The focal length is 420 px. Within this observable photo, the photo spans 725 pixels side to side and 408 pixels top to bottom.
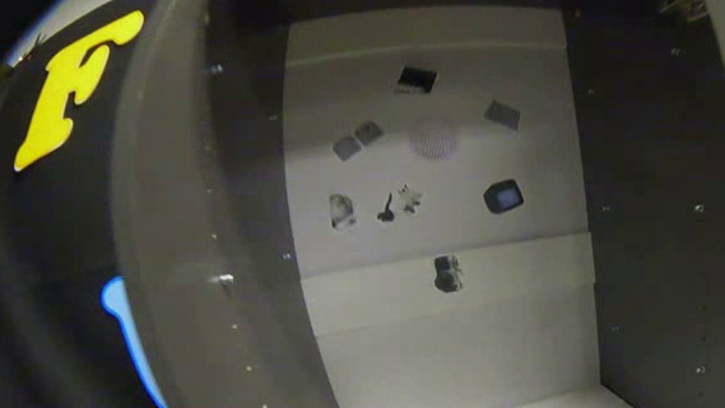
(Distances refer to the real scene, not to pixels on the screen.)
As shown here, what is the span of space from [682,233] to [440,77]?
369mm

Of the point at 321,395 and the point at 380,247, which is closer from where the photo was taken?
the point at 321,395

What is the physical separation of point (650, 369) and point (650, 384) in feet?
0.074

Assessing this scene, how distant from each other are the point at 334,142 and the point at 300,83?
11.2cm

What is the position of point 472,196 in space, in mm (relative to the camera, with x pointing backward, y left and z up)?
(-491, -134, 10)

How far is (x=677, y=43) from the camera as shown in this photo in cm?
26.5

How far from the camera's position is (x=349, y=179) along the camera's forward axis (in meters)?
0.506

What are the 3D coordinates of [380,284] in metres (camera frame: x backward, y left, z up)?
(-0.474, -0.020, -0.107)

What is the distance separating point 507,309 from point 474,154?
0.225 metres

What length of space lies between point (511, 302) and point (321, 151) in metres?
0.322

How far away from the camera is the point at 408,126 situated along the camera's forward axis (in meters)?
0.508

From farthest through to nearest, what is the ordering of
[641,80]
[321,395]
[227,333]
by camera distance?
[321,395] → [641,80] → [227,333]

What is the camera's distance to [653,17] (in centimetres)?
29.4

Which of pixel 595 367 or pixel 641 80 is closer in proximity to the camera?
pixel 641 80

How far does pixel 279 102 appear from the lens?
50.9cm

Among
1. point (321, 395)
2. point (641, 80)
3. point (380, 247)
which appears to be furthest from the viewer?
point (380, 247)

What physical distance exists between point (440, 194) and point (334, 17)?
0.335 m

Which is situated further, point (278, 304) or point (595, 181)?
point (595, 181)

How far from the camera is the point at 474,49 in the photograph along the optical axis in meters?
0.515

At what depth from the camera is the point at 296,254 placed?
0.492 m

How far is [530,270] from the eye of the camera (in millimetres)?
463

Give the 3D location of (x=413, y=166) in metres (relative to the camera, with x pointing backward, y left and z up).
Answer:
(-0.502, -0.060, 0.052)

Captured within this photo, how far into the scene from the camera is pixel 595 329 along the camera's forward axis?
449 mm
